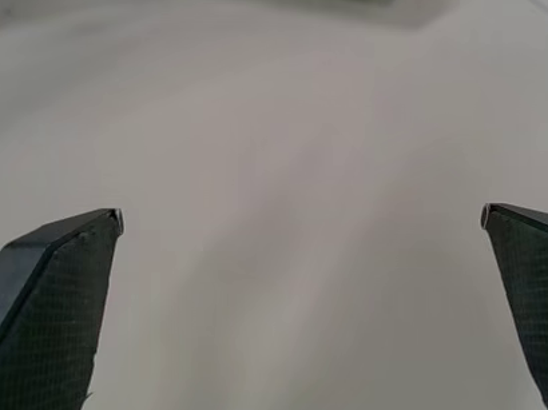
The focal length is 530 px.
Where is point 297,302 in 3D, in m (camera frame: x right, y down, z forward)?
(0.008, 0.032, 0.175)

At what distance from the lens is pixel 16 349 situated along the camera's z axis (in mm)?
62

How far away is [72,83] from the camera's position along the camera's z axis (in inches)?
10.54

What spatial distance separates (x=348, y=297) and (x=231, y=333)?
40mm

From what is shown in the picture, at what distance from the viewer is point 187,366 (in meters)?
0.156

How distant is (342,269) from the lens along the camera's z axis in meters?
0.185

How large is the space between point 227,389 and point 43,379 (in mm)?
92

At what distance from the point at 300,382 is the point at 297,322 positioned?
0.066 ft

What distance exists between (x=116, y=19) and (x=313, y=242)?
21.1cm

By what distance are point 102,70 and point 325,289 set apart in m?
0.178

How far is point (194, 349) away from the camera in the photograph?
16.0 cm

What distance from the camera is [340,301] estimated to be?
176 mm

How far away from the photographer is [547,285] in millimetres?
81

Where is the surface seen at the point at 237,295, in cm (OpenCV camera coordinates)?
(-1.2, 3.0, 17.5)

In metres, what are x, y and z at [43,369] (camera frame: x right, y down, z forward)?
(-0.029, 0.021, 0.068)

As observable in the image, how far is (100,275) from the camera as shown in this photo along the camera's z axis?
0.092 metres

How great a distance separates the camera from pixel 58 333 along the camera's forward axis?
7.3 centimetres
